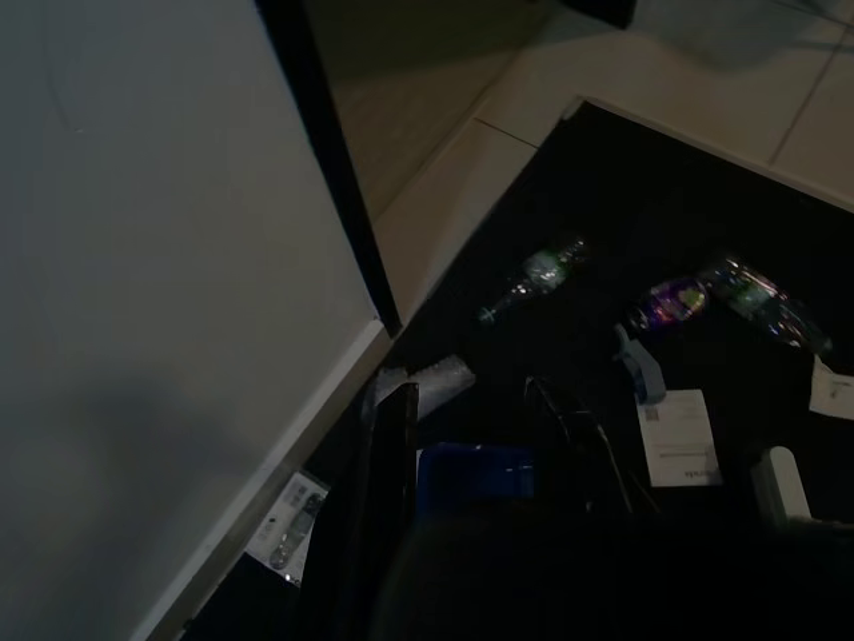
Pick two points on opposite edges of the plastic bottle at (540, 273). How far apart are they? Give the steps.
True size ≈ 18.3 cm
Edges: (485, 325), (580, 237)
Apparent size = √((580 - 485)² + (325 - 237)²) = 129 px
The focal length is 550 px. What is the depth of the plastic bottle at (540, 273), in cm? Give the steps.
Depth = focal length × true size / apparent size = 550 × 18.3 / 129 = 78.0 cm
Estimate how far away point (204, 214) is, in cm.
35.2
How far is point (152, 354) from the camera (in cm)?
38.2
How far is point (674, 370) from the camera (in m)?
0.717
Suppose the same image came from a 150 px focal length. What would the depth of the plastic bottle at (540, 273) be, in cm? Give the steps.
Depth = focal length × true size / apparent size = 150 × 18.3 / 129 = 21.3 cm
